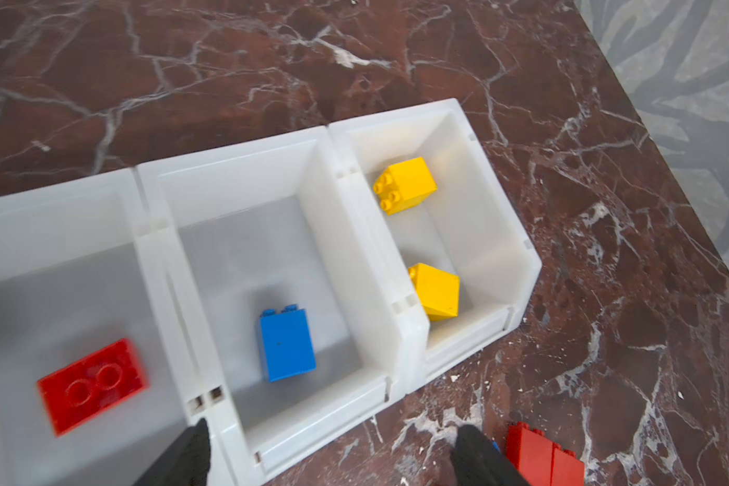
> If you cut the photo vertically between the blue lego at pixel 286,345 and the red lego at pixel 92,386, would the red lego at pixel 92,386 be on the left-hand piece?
yes
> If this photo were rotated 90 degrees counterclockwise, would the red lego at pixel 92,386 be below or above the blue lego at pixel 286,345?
below
